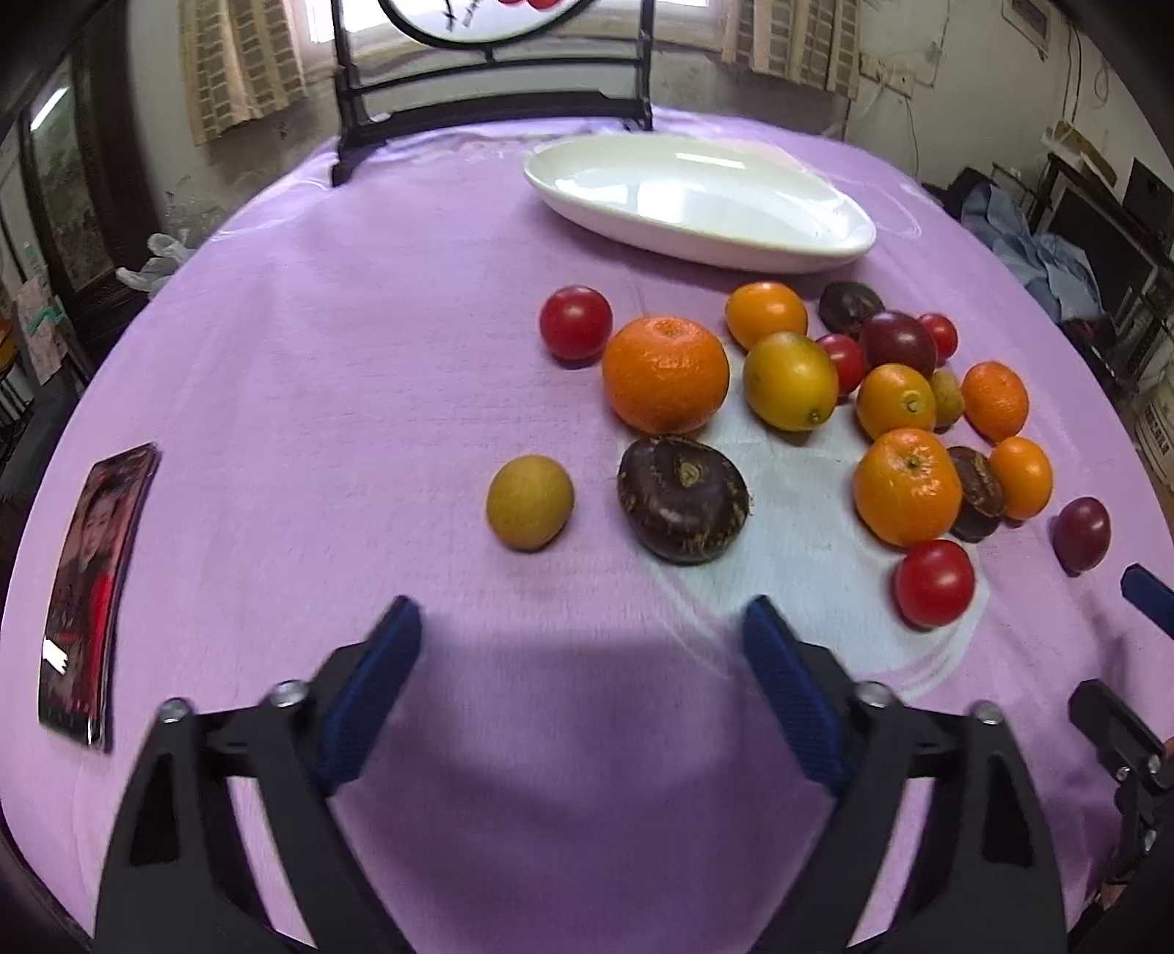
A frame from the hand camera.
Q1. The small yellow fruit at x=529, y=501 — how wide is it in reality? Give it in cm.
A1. 2.8cm.

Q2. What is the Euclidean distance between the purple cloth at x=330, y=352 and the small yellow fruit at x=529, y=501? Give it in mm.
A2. 143mm.

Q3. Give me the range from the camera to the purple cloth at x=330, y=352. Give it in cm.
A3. 19.0cm.

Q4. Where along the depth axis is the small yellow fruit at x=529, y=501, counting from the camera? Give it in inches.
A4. 4.9in.

